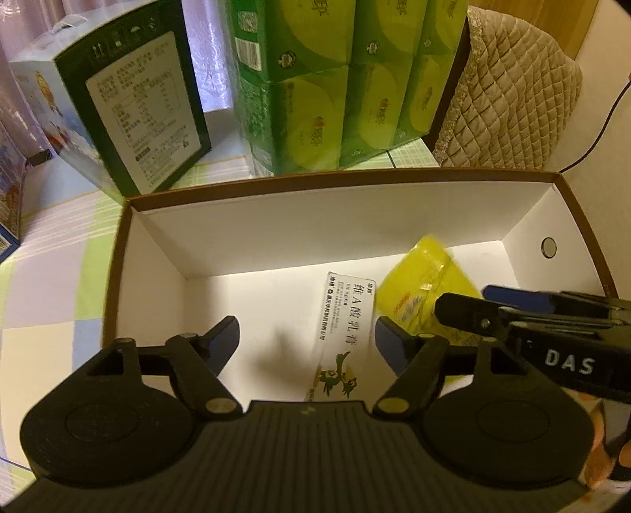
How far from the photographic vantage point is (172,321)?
19.7 cm

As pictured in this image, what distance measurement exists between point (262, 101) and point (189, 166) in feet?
0.472

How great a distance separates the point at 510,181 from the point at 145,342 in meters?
0.277

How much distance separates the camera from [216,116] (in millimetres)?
356

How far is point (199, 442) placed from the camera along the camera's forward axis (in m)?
0.047

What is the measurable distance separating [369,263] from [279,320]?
94mm

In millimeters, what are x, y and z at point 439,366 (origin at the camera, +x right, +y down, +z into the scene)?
(39, 34, 79)

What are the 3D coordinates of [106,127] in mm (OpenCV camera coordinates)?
(-164, -102, 180)

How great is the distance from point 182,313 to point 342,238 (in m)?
0.142

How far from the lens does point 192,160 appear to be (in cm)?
30.6

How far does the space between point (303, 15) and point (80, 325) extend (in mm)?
325

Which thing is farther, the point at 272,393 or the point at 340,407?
the point at 272,393

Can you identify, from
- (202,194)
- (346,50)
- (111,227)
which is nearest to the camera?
(202,194)

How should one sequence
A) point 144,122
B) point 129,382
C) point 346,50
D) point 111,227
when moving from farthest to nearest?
point 111,227 → point 144,122 → point 346,50 → point 129,382

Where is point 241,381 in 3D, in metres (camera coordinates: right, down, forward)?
(-0.054, 0.100, 0.211)

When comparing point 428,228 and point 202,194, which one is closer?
point 202,194

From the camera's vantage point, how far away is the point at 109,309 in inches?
4.79

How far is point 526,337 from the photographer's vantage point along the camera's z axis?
0.100 meters

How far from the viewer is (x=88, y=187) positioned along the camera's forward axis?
0.294 metres

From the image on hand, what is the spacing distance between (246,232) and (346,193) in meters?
0.070

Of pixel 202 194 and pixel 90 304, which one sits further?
pixel 90 304

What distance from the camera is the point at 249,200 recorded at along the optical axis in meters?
0.164

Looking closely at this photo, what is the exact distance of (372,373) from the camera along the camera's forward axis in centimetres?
21.7
